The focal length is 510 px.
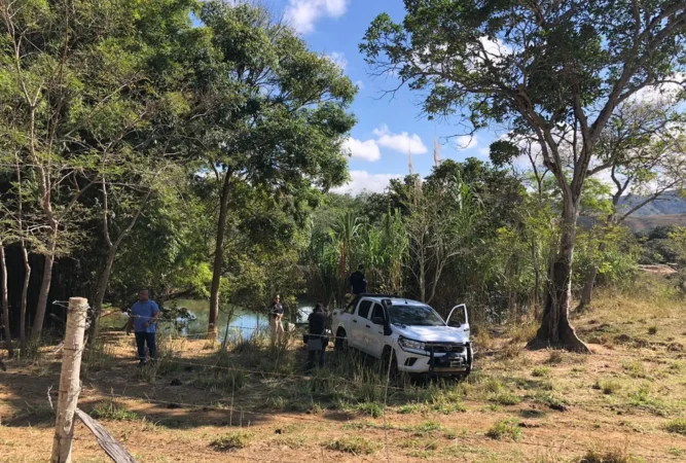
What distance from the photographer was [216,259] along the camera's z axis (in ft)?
57.5

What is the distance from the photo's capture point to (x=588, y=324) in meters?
17.4

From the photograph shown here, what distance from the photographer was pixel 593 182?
23828 mm

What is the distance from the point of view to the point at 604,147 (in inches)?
626

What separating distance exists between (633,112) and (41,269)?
18.6 m

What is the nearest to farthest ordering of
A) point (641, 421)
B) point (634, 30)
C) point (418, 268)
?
point (641, 421)
point (634, 30)
point (418, 268)

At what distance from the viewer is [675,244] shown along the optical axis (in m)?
23.8

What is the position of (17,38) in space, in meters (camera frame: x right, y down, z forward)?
(-6.96, -4.13, 10.95)

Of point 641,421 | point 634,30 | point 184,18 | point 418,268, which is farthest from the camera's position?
point 418,268

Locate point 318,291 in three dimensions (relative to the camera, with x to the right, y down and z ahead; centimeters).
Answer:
(-112, 274, 2328)

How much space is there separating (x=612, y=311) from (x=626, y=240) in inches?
117

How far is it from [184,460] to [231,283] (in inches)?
671

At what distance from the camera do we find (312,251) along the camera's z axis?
2531cm

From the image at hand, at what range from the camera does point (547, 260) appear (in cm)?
1550

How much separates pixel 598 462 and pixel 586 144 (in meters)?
10.3

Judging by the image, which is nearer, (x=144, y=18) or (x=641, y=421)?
(x=641, y=421)

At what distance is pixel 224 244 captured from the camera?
21.6 meters

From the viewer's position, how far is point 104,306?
20531 millimetres

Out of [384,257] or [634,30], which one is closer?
[634,30]

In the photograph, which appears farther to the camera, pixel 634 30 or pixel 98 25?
pixel 634 30

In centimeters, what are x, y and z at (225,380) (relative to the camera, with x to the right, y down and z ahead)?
(-221, 280, 964)

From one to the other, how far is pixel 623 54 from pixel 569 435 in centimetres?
942

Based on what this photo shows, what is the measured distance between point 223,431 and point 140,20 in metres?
11.5
